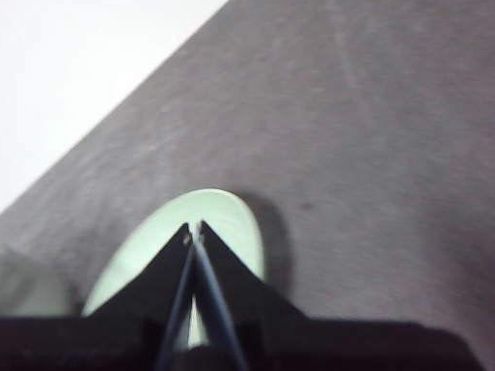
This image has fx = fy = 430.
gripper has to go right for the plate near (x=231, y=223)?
Yes.
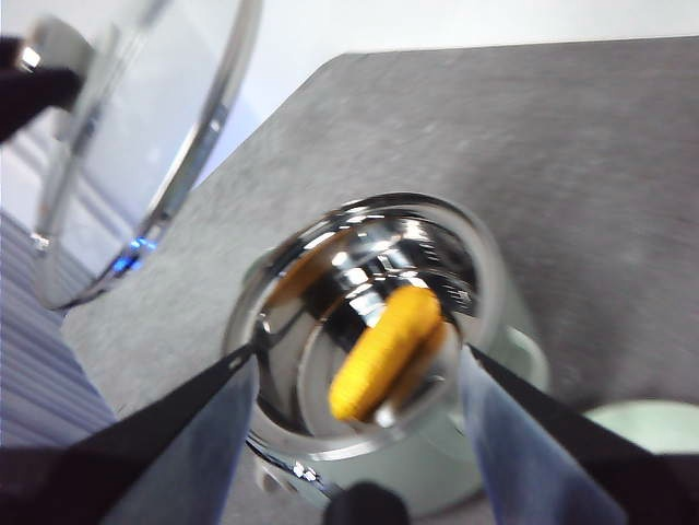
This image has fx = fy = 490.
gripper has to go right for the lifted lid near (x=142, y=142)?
No.
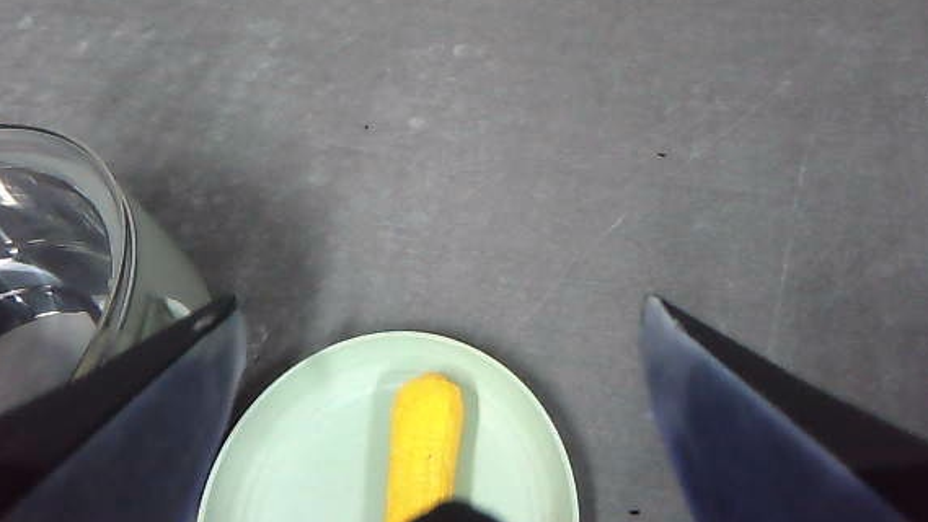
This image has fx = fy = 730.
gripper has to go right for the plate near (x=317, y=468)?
No.
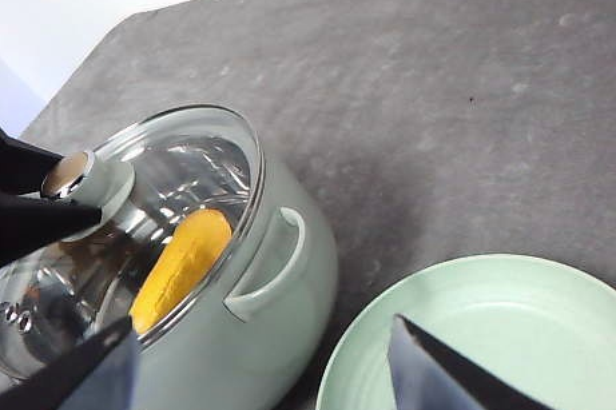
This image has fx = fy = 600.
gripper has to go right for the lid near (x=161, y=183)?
No.
